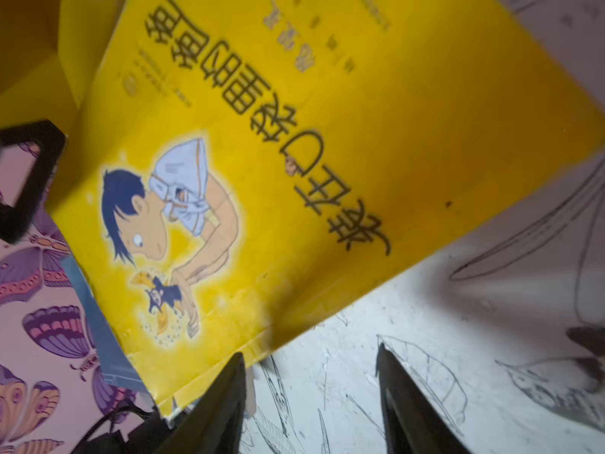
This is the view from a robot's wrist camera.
1. Alignment to the yellow book at 298,140, two components please: lateral and vertical. Spell it out.
left: zero inches; up: three inches
2. How far must the end effector move forward until its tips are level with the yellow book at 298,140? Spell it out.
one inch
